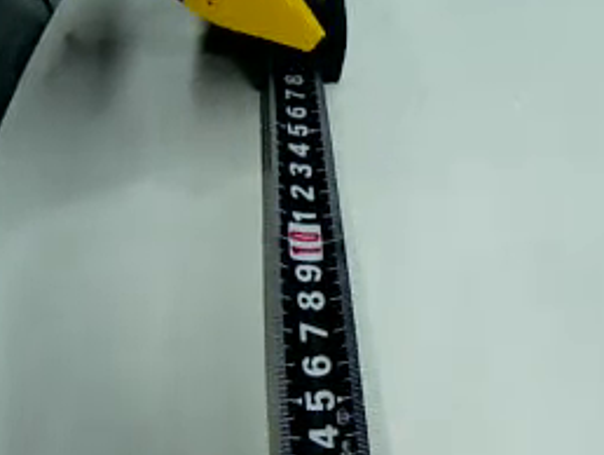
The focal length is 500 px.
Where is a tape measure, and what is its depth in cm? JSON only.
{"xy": [319, 432], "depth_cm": 12.2}
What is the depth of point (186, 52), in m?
0.220
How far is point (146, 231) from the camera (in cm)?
17.3
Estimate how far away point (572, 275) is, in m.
0.154
